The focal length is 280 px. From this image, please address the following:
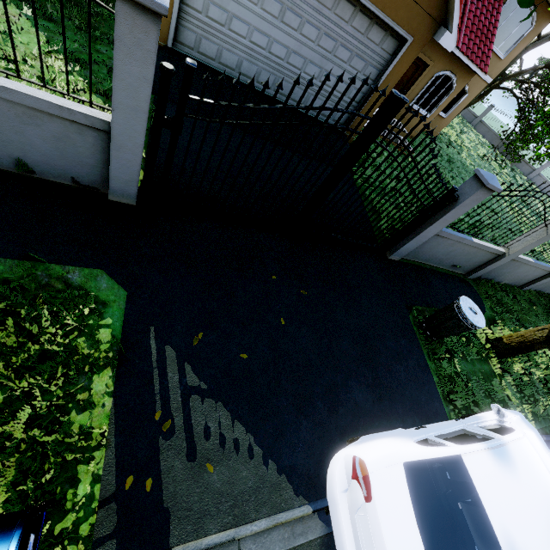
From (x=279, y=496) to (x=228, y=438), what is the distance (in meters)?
0.86

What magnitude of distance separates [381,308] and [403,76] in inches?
424

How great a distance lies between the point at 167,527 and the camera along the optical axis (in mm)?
2543

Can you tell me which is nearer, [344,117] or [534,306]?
[344,117]

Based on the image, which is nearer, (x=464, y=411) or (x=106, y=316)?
(x=106, y=316)

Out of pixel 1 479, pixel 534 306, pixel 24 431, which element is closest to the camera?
pixel 1 479

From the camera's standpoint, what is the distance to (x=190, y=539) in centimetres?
258

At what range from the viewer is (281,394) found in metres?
3.67

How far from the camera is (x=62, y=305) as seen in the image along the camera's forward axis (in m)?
2.95

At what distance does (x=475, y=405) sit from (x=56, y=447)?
681 cm

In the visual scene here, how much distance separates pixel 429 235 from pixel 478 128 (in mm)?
31120

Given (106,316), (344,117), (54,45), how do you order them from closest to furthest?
(106,316) → (54,45) → (344,117)

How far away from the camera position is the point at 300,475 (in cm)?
331

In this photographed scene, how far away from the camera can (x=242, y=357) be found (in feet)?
12.0

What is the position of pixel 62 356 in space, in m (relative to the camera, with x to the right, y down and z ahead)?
(-2.11, 0.81, 2.73)

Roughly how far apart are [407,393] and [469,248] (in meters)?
4.64

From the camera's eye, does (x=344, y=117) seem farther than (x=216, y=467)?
Yes

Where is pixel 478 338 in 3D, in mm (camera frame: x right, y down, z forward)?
(5084, 1580, 6879)

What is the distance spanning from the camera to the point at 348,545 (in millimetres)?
2631

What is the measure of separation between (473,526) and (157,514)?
3980 mm

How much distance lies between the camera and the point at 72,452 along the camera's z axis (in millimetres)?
2482

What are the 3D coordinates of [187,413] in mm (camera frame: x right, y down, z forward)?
(-966, 1538, 3047)

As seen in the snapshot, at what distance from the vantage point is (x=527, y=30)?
40.1 ft
